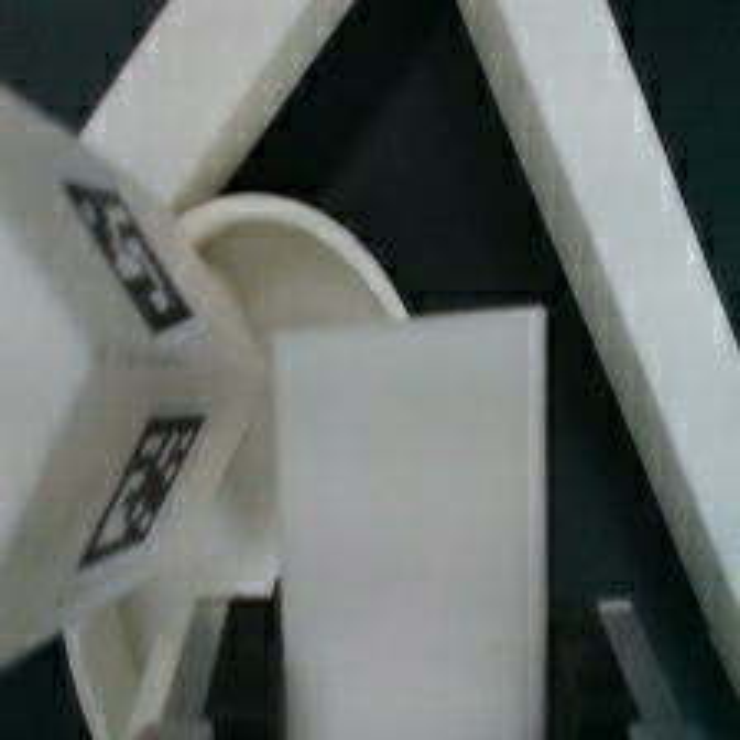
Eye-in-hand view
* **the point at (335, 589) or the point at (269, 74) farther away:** the point at (269, 74)
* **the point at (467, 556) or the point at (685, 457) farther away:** the point at (685, 457)
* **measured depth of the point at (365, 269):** 12.9 cm
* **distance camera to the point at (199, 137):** 12.6 cm
